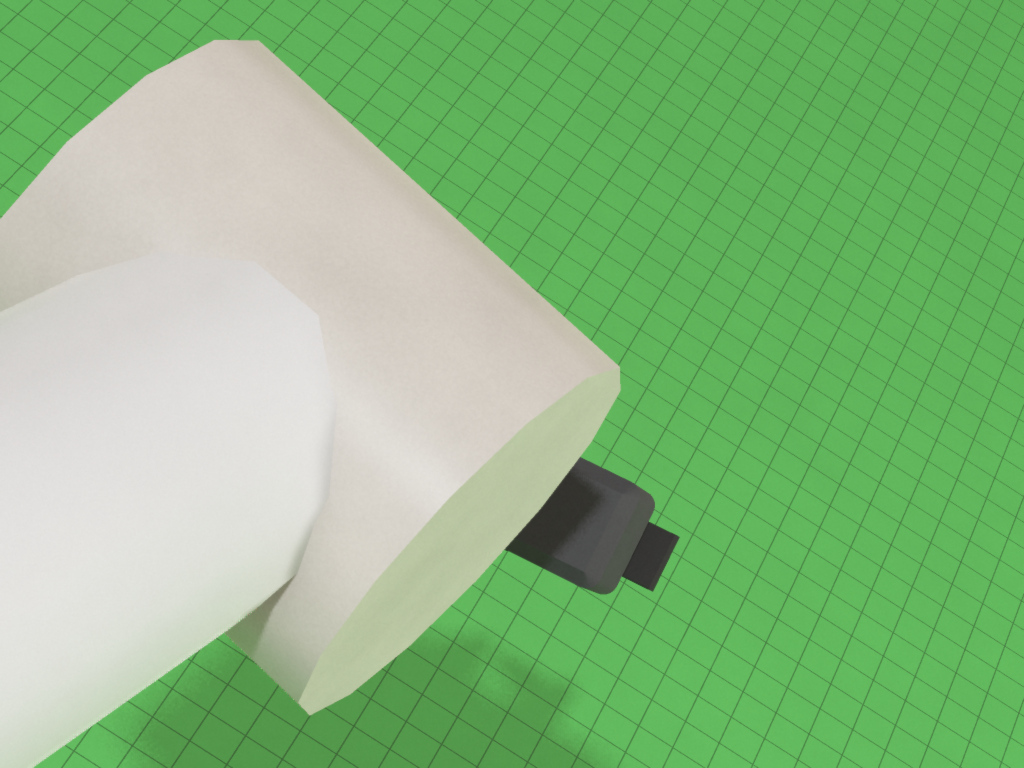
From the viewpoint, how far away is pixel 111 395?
19.94 inches

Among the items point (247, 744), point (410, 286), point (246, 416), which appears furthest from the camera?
point (247, 744)

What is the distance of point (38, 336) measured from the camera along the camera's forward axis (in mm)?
515

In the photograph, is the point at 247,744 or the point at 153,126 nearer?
the point at 153,126

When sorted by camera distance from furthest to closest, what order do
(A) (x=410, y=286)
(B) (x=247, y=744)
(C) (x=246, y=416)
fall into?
(B) (x=247, y=744), (A) (x=410, y=286), (C) (x=246, y=416)

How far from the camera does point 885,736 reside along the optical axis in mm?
1289

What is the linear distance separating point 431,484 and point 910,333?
96.3cm

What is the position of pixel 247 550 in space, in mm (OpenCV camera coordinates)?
(-48, 30, 526)

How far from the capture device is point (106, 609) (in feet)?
1.601

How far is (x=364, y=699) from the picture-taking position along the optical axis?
1.180 m

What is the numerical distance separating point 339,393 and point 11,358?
72 millimetres

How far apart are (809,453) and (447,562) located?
81.1 centimetres

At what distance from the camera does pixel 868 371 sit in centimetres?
145.0

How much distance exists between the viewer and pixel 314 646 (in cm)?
55.9

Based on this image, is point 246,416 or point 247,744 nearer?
point 246,416

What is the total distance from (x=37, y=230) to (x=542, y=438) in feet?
0.352

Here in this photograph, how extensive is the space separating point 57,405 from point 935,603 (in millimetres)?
911

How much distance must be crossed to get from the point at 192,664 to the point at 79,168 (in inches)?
24.05

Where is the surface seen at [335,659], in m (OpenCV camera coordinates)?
(-0.035, 0.054, 0.575)

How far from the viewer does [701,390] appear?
138.9 cm

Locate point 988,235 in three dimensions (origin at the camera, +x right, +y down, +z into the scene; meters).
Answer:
(0.257, -0.080, 1.568)

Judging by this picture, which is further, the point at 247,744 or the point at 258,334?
the point at 247,744

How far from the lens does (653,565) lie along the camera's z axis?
0.737m
